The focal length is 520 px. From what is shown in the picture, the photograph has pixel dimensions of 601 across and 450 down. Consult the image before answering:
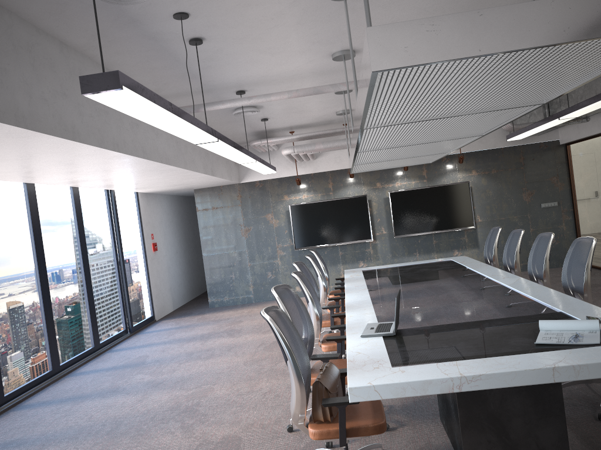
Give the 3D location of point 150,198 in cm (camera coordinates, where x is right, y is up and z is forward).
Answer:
(-312, 54, 1081)

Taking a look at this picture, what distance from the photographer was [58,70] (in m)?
4.08

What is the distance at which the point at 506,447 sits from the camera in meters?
3.15

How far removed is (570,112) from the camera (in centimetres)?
592

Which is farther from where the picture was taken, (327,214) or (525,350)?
(327,214)

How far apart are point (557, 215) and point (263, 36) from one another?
26.5ft

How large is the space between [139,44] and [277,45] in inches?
50.0

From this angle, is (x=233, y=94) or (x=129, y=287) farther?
(x=129, y=287)

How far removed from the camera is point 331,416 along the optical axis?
312 cm

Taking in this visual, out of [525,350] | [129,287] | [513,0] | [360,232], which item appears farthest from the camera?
[360,232]

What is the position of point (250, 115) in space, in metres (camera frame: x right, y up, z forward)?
(-0.77, 1.70, 8.10)

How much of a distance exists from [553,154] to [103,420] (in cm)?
936

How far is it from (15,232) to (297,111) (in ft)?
14.3

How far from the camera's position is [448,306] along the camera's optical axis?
4.60 m

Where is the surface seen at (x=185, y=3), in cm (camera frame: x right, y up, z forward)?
(-83, 161, 377)

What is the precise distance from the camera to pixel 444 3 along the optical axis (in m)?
4.43

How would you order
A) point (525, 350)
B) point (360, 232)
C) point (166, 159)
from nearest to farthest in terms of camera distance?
1. point (525, 350)
2. point (166, 159)
3. point (360, 232)

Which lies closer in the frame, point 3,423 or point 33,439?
point 33,439

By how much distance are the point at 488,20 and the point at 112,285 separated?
26.1ft

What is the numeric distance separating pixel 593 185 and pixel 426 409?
711cm

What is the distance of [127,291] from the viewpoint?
9.19 meters

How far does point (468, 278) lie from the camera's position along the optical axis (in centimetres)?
600

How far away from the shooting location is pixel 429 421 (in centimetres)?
404
